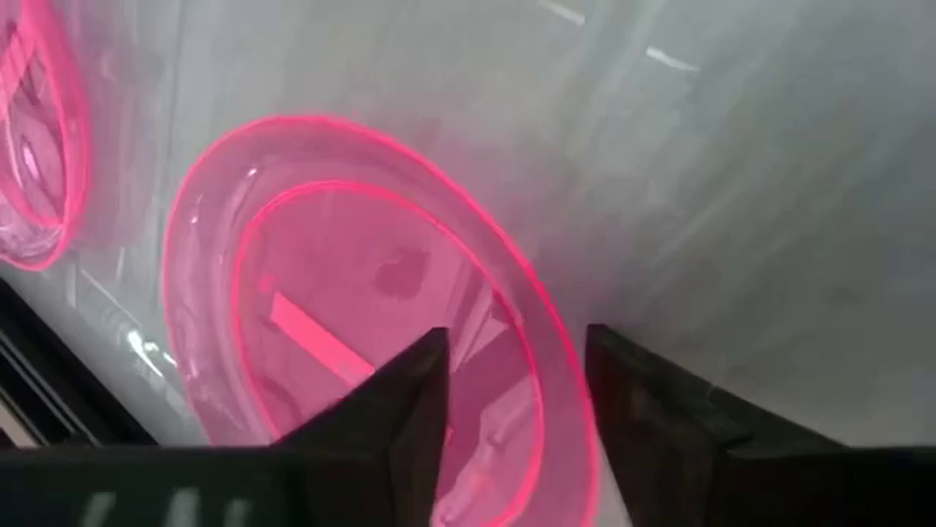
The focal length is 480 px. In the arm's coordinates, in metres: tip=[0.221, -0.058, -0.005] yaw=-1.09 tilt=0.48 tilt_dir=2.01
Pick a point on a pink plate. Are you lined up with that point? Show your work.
Pink plate: pixel (337, 293)
Spot straight below the gripper: (531, 332)
Offset right in the image ~ -0.065 m
Offset up in the image ~ -0.001 m
Image right, in the arm's axes = (cos(yaw), sin(yaw)) = (cos(-1.09), sin(-1.09)) = (0.462, -0.887)
Image up, in the arm's axes = (-sin(yaw), cos(yaw)) = (0.887, 0.462)
Move = offset right * image right + offset up * image up = -0.065 * (0.462, -0.887) + (-0.001) * (0.887, 0.462) = (-0.031, 0.057) m
Target = tip + move = (0.221, -0.058) + (-0.031, 0.057) = (0.190, -0.001) m
Length of the move = sqrt((-0.031)**2 + 0.057**2) = 0.065 m
Lined up (within 0.02 m)? 0.065 >= 0.02, so no
